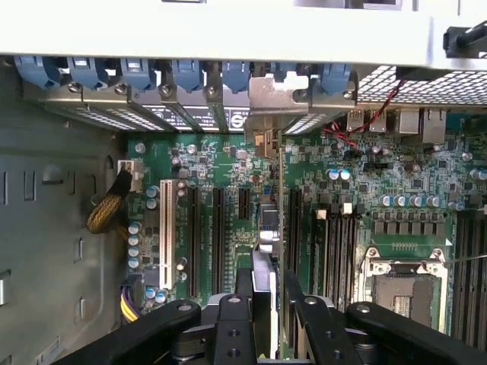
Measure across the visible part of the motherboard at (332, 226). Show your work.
True size ~ 27.2 cm
Edges: (130, 225), (457, 227)
Size in the image = sqrt((457 - 130)**2 + (227 - 225)**2) = 327 px
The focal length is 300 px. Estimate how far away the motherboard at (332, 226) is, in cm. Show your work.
Distance = focal length * true size / size in the image = 300 * 27.2 / 327 = 25.0 cm
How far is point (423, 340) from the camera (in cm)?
8.2
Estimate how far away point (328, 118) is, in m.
0.159
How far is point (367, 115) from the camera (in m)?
0.232
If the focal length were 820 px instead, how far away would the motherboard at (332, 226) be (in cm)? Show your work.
Distance = focal length * true size / size in the image = 820 * 27.2 / 327 = 68.2 cm
